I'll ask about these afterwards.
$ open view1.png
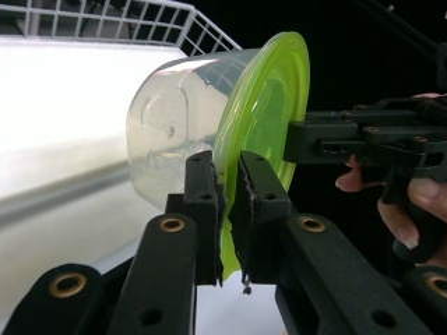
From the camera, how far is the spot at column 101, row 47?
around 30.5 cm
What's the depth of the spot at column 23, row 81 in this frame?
around 23.3 cm
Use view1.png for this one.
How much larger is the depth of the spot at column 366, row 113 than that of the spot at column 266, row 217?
around 12.8 cm
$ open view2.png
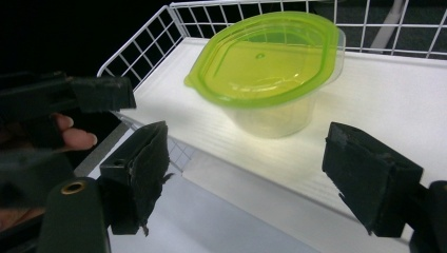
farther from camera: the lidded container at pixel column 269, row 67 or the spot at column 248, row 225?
the spot at column 248, row 225
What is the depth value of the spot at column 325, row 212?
around 31.3 cm
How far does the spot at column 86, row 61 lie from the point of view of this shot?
around 52.9 cm
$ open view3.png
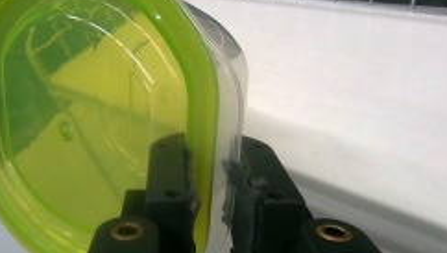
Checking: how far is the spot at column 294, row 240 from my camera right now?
around 7.7 cm
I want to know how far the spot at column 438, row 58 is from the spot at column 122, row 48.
around 21.5 cm
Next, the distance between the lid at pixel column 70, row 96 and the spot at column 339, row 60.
around 20.7 cm
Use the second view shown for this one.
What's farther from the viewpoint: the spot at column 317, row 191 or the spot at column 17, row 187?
the spot at column 317, row 191
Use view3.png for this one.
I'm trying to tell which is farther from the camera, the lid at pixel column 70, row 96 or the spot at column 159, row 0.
the lid at pixel column 70, row 96
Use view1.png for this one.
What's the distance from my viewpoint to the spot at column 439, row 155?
around 16.4 cm
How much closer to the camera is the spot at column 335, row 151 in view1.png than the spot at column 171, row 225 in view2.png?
20.9 cm
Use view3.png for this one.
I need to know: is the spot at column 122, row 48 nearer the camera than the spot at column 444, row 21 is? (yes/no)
yes
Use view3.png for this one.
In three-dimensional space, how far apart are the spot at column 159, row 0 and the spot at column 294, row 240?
around 6.3 cm
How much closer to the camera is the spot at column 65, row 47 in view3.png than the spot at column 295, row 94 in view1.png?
5.3 cm
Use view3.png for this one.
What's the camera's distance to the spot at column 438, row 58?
around 26.2 cm
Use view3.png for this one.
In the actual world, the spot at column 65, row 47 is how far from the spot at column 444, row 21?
around 23.9 cm
